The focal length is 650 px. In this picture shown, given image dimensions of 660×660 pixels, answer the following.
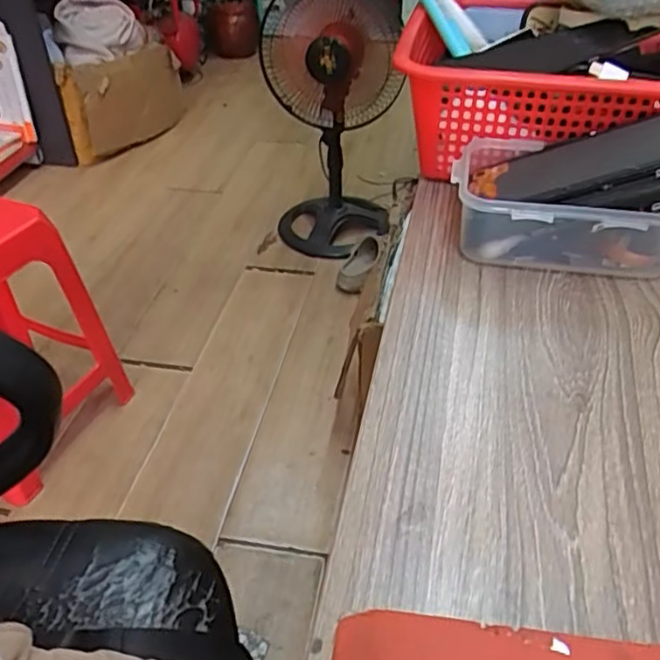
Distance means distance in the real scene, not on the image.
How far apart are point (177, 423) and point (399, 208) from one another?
2.043 ft

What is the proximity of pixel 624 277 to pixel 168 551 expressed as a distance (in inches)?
16.18

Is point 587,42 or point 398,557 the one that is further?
point 587,42

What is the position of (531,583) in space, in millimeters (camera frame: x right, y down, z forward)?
(79, 99, 256)

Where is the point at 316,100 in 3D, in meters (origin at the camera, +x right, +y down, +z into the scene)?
(-0.033, -0.538, 1.518)

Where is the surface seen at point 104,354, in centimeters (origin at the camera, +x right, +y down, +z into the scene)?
(-44.3, 4.8, 129.3)

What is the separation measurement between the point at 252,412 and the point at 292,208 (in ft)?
2.472

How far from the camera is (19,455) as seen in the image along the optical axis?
537 mm

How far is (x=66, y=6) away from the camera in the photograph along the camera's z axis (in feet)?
7.115

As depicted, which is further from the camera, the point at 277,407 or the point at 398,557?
the point at 277,407

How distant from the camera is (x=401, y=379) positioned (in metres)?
0.339

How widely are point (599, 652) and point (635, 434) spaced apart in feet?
0.454

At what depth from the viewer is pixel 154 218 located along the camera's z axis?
197.4cm

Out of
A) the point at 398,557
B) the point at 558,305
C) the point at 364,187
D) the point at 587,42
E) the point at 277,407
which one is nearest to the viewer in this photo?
the point at 398,557

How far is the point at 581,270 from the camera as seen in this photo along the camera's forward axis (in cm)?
40.4

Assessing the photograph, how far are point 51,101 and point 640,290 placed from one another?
80.47 inches

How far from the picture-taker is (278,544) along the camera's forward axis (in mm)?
1096

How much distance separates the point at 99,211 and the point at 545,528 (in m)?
1.982

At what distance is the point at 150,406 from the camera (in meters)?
1.333

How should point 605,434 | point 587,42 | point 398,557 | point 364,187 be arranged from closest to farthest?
point 398,557
point 605,434
point 587,42
point 364,187

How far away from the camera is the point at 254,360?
142.0 centimetres

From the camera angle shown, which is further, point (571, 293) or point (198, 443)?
point (198, 443)

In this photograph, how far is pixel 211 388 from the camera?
136.8 centimetres
